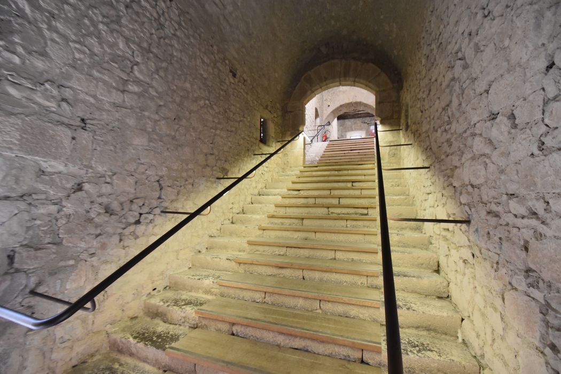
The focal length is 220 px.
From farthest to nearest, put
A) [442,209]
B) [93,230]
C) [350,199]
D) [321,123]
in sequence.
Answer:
1. [321,123]
2. [350,199]
3. [442,209]
4. [93,230]

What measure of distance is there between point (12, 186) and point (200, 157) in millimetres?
1586

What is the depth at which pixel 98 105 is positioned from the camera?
168 centimetres

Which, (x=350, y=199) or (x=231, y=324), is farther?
(x=350, y=199)

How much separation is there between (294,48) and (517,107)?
460 cm

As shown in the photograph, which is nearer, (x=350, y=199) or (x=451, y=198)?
(x=451, y=198)

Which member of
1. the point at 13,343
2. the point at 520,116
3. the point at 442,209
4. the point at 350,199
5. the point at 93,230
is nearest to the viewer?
the point at 520,116

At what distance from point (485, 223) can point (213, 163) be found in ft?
8.86

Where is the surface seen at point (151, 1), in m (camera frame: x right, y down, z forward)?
(-1.22, -1.75, 2.11)

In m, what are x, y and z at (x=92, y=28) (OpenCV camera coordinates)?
(-1.37, -1.16, 1.64)

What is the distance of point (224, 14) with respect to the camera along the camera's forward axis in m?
3.05

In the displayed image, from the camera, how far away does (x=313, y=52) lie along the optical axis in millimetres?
5055

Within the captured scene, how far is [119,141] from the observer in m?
1.82

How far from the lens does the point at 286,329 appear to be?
157cm

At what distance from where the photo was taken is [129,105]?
189cm

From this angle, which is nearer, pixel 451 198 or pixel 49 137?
pixel 49 137

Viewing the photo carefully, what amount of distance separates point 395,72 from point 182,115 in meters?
4.30

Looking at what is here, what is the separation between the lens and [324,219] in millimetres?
2863

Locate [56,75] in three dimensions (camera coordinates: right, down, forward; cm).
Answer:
(-145, -72, 145)

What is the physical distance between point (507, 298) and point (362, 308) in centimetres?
85

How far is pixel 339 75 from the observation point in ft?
16.4

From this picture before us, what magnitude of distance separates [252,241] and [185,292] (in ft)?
2.73

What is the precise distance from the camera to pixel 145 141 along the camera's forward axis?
2.04 meters
